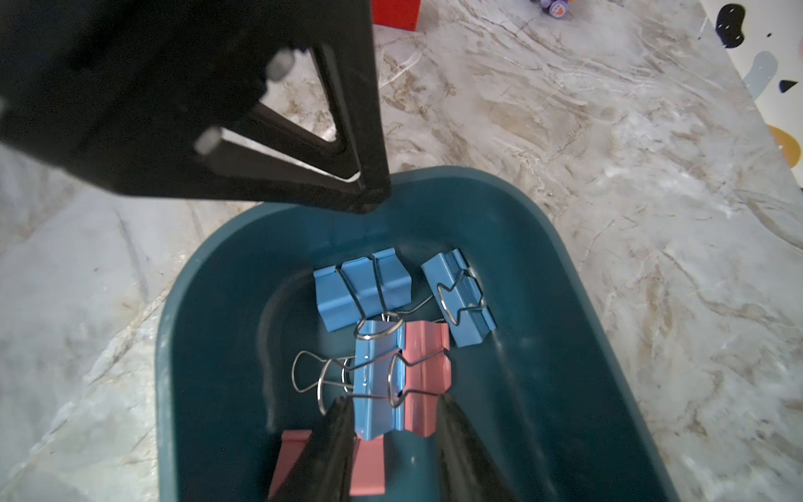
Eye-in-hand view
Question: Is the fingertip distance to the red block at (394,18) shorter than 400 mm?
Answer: yes

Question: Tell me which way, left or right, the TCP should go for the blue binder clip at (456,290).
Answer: right

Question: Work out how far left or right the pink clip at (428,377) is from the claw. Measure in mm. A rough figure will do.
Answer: 16 right

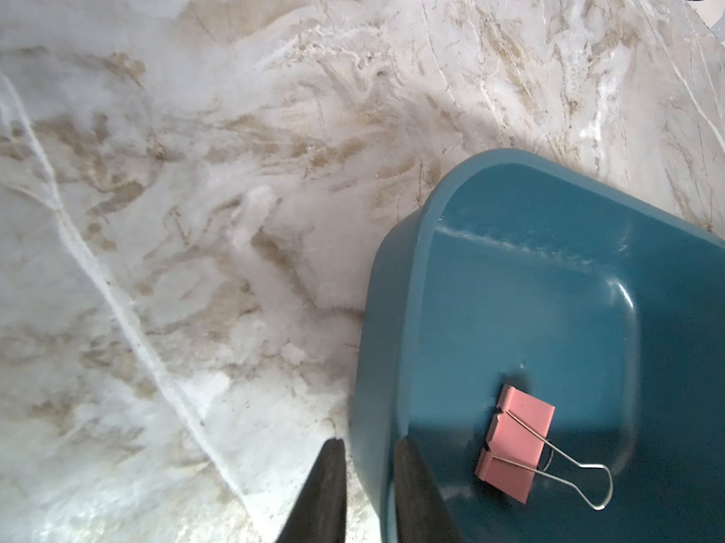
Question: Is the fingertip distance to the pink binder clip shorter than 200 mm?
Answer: yes

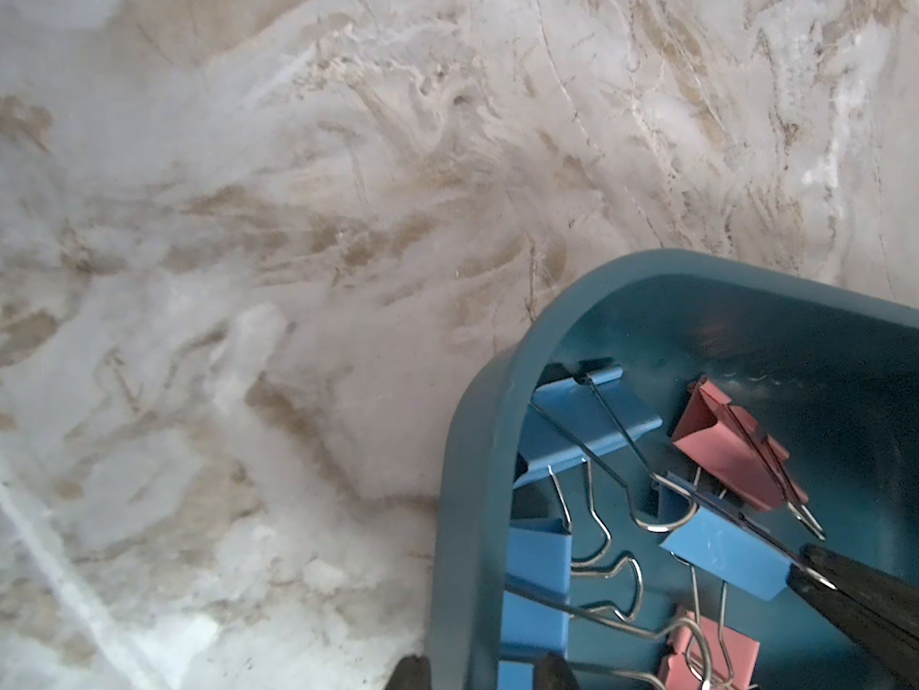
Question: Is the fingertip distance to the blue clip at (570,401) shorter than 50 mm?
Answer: no

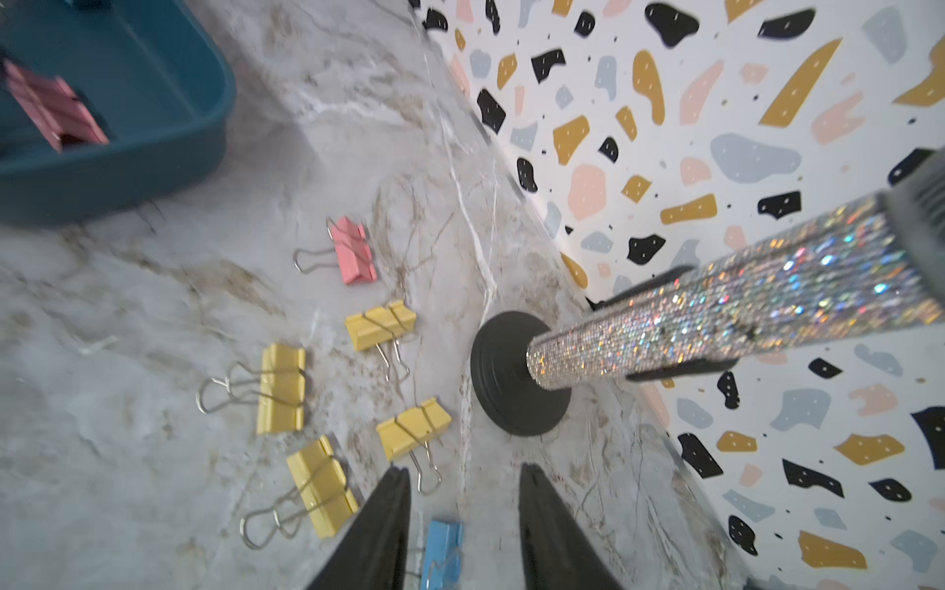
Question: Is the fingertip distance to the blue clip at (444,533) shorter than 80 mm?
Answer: no

